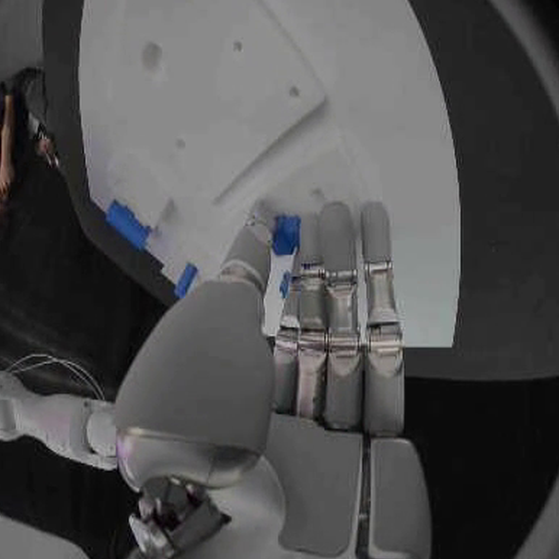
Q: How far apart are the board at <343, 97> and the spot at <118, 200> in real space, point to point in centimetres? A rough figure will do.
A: 24 cm
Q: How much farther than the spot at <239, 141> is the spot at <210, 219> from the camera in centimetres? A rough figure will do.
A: 7 cm
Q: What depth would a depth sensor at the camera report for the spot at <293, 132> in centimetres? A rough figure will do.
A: 10 cm
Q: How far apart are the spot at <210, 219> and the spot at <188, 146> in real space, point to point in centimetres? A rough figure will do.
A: 7 cm
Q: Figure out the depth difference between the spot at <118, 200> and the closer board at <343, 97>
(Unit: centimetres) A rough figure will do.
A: 10 cm
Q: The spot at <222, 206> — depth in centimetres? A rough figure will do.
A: 16 cm
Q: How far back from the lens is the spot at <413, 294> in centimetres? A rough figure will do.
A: 15 cm
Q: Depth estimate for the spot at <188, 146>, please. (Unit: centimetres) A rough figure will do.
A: 11 cm
